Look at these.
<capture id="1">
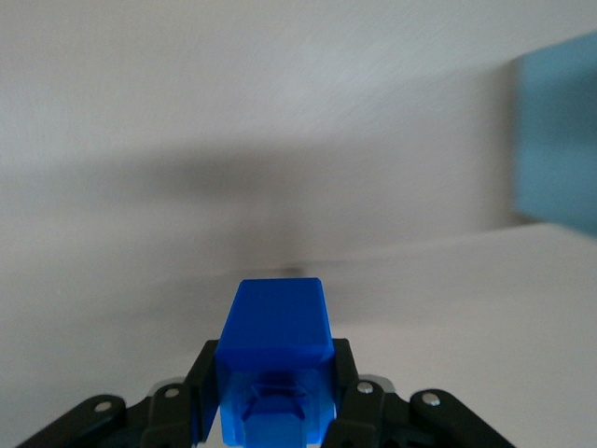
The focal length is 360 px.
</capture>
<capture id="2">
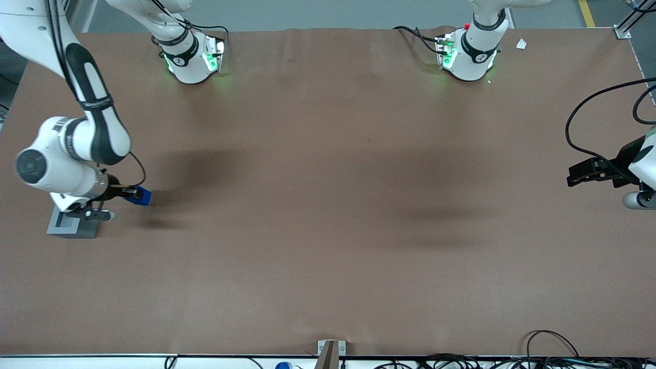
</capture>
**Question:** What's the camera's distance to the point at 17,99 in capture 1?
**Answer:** The camera is 19.7 centimeters from the point at 17,99 in capture 1.

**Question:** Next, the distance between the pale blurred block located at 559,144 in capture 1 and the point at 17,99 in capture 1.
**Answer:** approx 28.3 centimeters

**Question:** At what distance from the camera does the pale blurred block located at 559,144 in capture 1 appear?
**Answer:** Close to 17.1 centimeters.

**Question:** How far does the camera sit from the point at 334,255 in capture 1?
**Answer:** About 22.5 centimeters.

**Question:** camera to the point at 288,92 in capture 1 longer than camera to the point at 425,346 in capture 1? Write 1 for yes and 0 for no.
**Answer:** 0

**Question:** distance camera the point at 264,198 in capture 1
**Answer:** About 21.5 centimeters.

